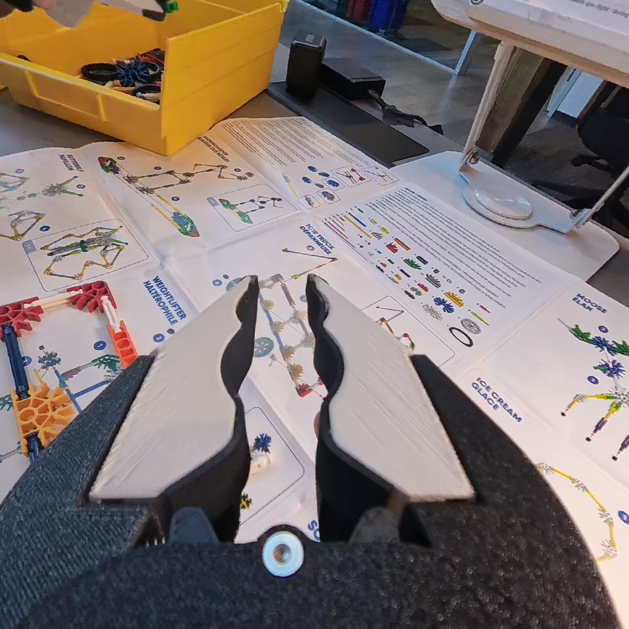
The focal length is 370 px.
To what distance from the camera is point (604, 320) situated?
0.306 meters

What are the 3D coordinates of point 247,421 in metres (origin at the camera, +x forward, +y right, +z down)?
(0.199, -0.039, 0.060)

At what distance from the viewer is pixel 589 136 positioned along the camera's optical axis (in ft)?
5.286

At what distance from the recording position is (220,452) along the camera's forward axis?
68mm

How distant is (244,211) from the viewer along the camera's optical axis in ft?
1.070

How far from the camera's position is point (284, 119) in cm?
47.4

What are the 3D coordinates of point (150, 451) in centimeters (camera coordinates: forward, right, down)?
(6.7, -3.2, 2.6)

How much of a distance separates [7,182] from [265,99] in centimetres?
35.1

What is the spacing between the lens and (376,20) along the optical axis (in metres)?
4.273

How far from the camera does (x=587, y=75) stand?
299.4 centimetres

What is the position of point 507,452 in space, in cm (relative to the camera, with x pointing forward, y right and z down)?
(7.3, 3.6, 2.7)

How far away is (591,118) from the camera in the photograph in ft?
5.563

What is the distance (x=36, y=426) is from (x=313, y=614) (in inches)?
7.27

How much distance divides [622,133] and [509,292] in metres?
1.864

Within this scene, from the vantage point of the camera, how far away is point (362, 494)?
2.75 inches

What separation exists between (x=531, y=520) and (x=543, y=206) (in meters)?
0.469

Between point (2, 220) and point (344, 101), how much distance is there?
48.7cm

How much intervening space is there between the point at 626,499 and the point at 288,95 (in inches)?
22.78
